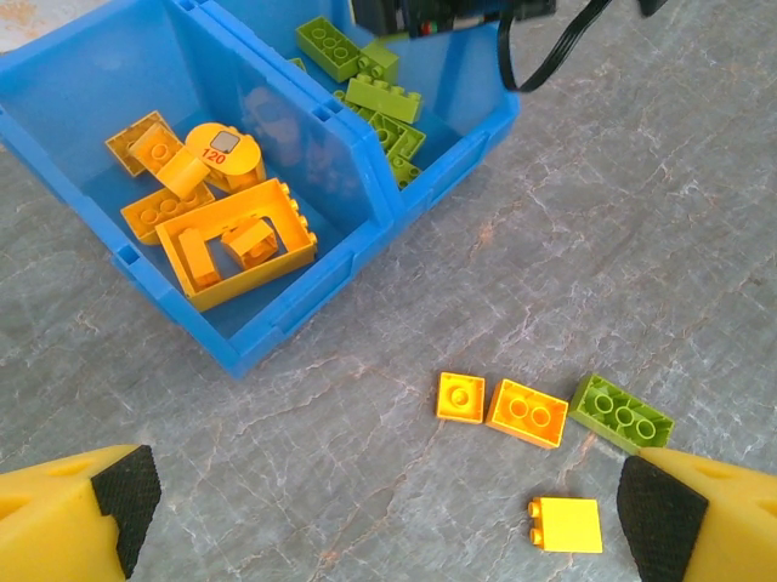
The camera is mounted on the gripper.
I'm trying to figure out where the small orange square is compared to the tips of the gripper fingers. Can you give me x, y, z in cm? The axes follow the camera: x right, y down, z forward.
(5.5, 4.0, 24.8)
